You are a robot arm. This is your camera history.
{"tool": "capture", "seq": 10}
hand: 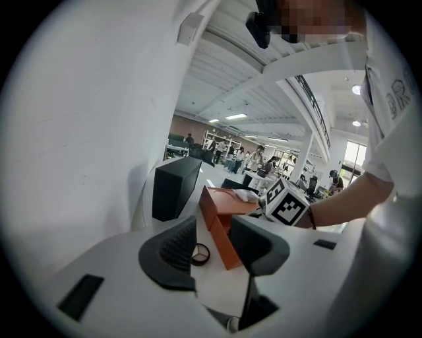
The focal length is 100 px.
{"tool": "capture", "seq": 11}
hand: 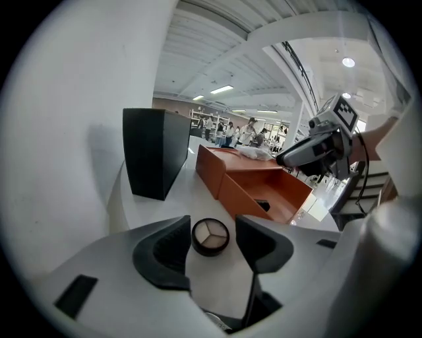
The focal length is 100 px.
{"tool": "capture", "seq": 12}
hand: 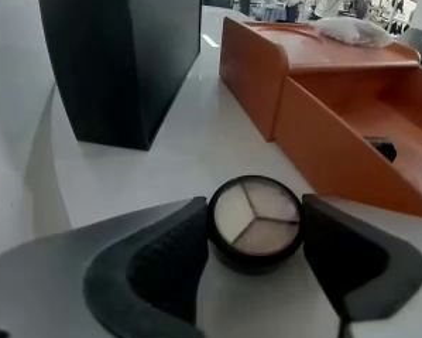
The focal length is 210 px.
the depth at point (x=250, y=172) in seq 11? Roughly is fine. About 0.2 m.
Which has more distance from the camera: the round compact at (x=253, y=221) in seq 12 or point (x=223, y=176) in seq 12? Point (x=223, y=176) in seq 12.
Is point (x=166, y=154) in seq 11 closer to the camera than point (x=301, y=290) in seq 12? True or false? False.
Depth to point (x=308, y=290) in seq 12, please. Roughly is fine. About 0.1 m.
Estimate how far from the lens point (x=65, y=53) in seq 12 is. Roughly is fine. About 0.1 m.
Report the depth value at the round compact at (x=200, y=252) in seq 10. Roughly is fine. About 0.2 m.
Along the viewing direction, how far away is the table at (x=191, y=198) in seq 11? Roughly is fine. About 0.2 m.
